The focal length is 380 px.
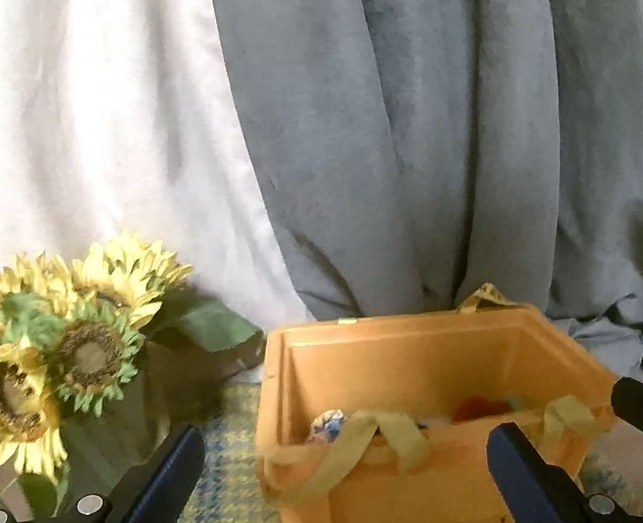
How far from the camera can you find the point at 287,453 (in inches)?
7.96

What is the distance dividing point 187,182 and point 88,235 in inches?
5.01

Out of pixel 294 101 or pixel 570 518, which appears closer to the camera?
pixel 570 518

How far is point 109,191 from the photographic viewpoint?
0.355 metres

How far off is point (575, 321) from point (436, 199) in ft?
0.999

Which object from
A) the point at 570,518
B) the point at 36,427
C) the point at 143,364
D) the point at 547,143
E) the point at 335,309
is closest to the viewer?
the point at 570,518

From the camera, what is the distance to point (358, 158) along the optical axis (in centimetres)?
33.8

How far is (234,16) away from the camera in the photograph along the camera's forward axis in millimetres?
336

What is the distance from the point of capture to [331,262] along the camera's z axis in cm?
40.3

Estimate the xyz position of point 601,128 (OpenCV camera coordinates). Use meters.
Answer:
(0.313, -0.169, 0.329)

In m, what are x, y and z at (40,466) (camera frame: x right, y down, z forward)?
(-0.171, 0.110, 0.154)

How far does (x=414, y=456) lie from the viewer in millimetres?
193

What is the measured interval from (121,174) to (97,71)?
122mm

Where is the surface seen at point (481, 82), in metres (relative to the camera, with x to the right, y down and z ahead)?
(0.158, -0.190, 0.334)

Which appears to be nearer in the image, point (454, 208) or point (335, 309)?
point (454, 208)

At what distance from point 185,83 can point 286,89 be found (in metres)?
0.121

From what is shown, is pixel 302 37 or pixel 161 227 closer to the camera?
pixel 302 37

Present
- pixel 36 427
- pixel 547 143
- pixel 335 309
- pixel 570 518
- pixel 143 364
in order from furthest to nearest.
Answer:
pixel 335 309, pixel 547 143, pixel 143 364, pixel 36 427, pixel 570 518

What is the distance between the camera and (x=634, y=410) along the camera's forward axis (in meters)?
0.104

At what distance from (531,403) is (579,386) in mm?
88

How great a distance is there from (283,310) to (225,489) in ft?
0.717

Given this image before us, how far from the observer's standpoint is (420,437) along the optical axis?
200 mm

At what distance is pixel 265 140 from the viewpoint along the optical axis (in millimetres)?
378
